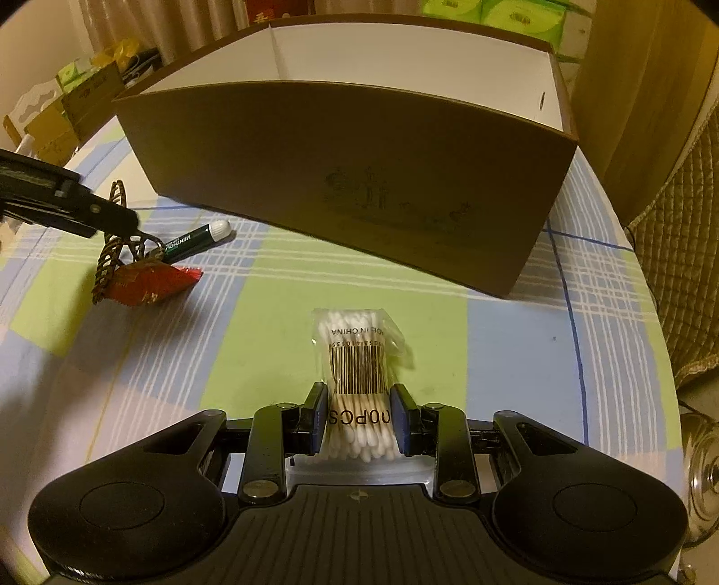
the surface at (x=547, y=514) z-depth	4.4 cm
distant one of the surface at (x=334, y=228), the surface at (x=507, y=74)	The surface at (x=507, y=74)
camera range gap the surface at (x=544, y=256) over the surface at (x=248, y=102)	6.5 cm
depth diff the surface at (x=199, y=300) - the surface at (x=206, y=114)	4.1 cm
